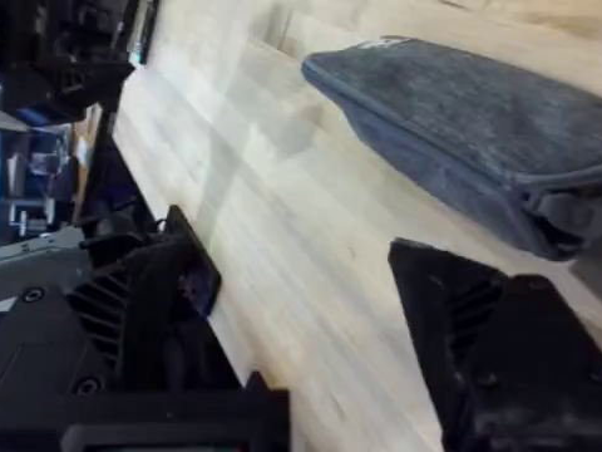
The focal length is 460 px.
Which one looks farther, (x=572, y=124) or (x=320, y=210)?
(x=320, y=210)

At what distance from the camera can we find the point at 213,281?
0.605m

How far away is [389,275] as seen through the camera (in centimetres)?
37.9

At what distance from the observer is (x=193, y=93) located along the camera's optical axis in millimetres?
708

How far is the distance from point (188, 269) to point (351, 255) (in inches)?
12.72

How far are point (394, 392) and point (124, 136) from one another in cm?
83.6

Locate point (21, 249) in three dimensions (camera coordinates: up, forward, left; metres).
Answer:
(-0.028, 0.546, 0.340)

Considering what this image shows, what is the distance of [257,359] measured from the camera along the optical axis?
52.9cm

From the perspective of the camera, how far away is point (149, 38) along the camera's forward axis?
884mm

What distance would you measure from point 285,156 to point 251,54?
0.529 feet

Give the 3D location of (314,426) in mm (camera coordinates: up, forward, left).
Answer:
(-193, 445, -12)

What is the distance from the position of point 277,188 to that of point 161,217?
351 mm

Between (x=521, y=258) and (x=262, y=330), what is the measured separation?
1.010 feet

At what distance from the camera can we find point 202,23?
0.696 metres

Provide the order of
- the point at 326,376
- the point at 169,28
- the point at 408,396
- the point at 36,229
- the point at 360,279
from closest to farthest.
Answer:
the point at 408,396
the point at 360,279
the point at 326,376
the point at 169,28
the point at 36,229

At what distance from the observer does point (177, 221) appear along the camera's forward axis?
0.712 metres

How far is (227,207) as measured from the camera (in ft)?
1.970

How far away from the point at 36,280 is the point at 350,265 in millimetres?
390

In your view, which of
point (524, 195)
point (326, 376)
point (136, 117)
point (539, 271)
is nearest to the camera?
point (524, 195)

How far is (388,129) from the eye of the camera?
273mm

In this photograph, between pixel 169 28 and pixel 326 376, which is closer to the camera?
pixel 326 376

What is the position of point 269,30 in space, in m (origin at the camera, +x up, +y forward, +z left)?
(0.233, 0.542, 0.038)

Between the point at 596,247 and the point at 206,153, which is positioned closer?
the point at 596,247
